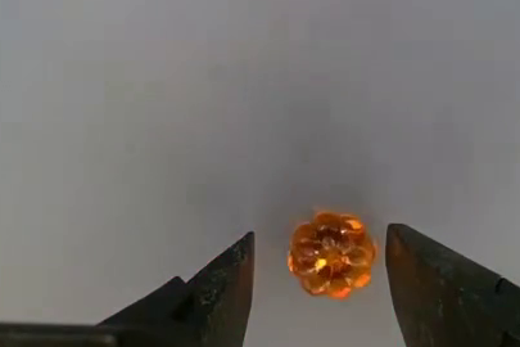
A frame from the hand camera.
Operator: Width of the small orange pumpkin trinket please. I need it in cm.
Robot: 2.3 centimeters
